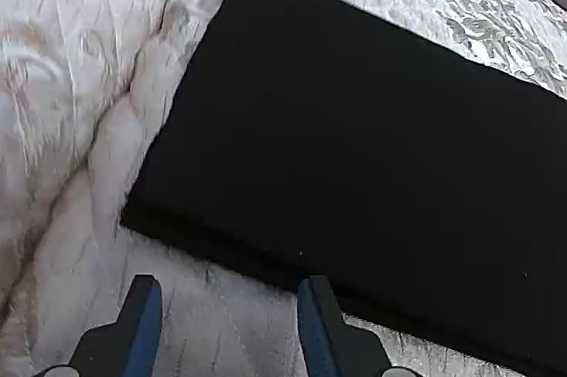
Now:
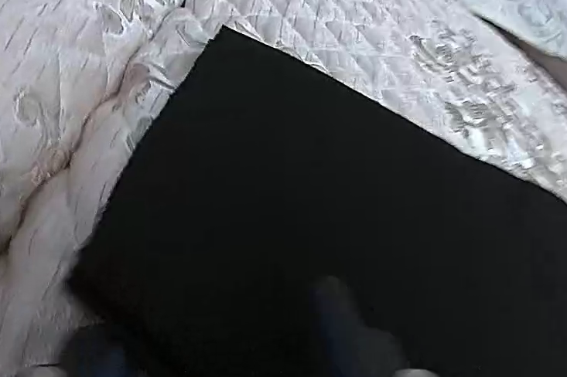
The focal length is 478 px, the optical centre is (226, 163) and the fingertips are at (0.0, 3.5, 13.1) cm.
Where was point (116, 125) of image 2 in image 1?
[166, 51]
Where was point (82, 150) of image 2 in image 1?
[138, 77]
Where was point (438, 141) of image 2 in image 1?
[442, 51]
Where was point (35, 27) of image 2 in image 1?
out of view
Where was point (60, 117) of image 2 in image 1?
[117, 52]
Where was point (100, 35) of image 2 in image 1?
out of view
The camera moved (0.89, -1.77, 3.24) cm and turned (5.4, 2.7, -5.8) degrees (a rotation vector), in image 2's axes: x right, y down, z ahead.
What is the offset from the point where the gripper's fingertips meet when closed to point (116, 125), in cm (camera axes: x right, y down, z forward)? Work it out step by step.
Same point in image 1: (166, 51)
Lens distortion: small
With the camera's turn undone = (166, 51) rotated by (-5.4, -2.7, 5.8) degrees = (154, 90)
Parallax in x = 154 - 116 = 38 px
Pixels from centre = 154 - 226 = -72 px
Depth = (focal length * move right - pixels from centre * move ahead) / parallax = (478 * 0.89 - (-72) * 3.24) / 38 = (425.42 - (-233.28)) / 38 = 658.7 / 38 = 17.3 cm
Right of the camera = (x - centre x) * depth / focal length = (116 - 226) * 17.3 / 478 = -4.0 cm
Down from the camera = (y - centre y) * depth / focal length = (125 - 163) * 17.3 / 478 = -1.4 cm
From the fingertips = (right, down, depth) - fingertips = (-4.0, -1.4, 17.3) - (0.0, 3.5, 13.1) = (-4.0, -4.9, 4.2) cm
Is that point where the fingertips would close? no
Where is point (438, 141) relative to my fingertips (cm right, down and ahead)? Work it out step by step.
Same point in image 1: (442, 51)
Lens distortion: too large to triangulate
Depth ≈ 21.8 cm
Right of the camera ≈ 10.4 cm
Down from the camera ≈ -1.1 cm
From the fingertips = (right, down, depth) - fingertips = (10.4, -1.1, 21.8) - (0.0, 3.5, 13.1) = (10.4, -4.6, 8.7) cm
Is that point where the fingertips would close? no
